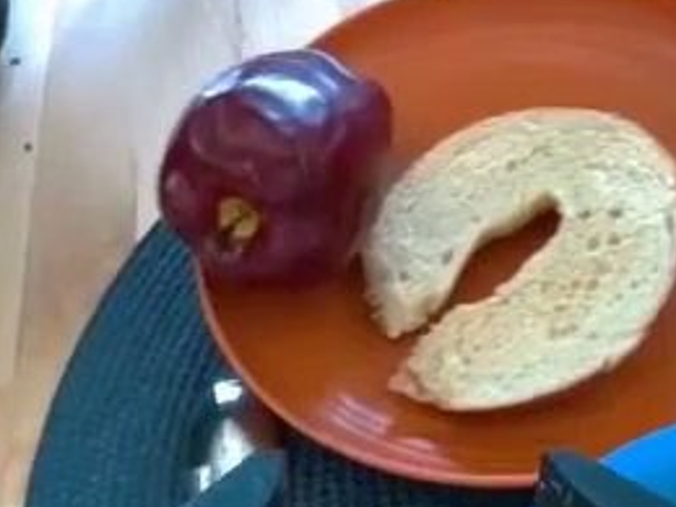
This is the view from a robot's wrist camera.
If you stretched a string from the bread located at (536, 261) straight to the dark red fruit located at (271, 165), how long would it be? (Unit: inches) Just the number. 3.2
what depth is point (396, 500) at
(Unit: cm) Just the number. 24.5
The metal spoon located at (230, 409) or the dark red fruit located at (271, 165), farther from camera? metal spoon
